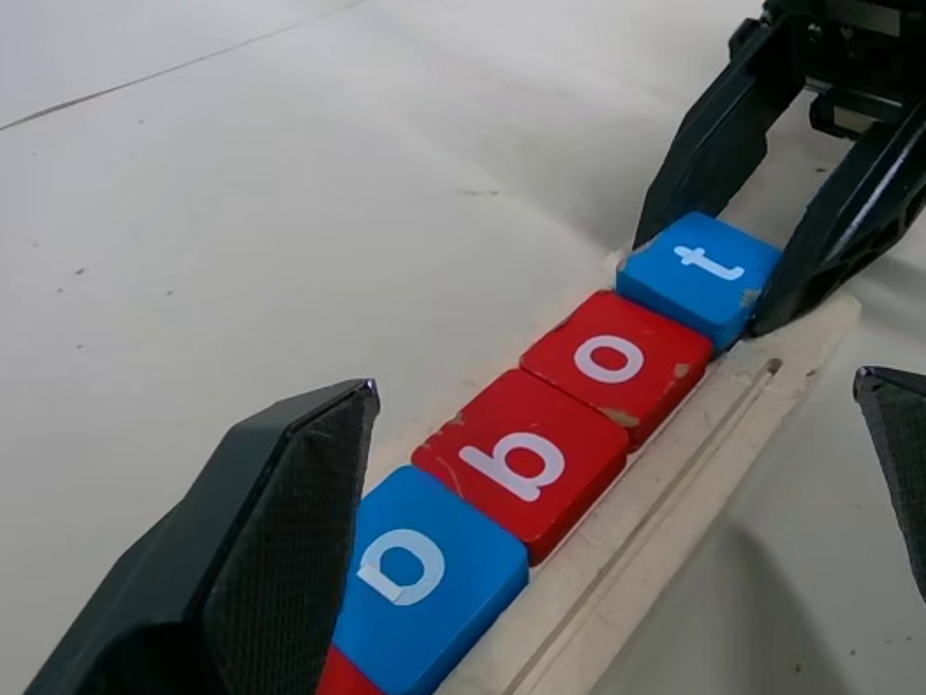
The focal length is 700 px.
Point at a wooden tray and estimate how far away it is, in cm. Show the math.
Position in the image: (690, 498)
Opposite edges: (584, 519), (664, 588)
Size in pixels = √((664 − 584)² + (588 − 519)²) = 106 px
True size ≈ 1.8 cm
Depth = focal length × true size / size in pixels = 700 × 1.8 / 106 = 11.9 cm
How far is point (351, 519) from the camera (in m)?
0.09
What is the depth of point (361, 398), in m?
0.10
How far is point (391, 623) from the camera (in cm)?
10.6
